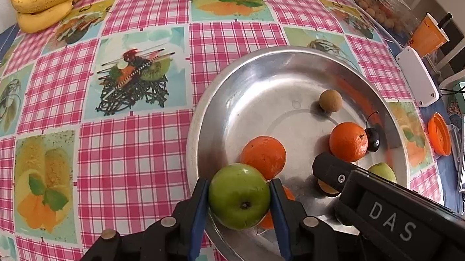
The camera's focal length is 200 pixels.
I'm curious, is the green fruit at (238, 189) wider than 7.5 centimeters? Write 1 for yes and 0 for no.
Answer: 0
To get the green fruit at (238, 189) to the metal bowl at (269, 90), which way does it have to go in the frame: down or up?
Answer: Up.
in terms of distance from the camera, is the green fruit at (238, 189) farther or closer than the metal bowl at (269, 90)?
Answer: Closer.
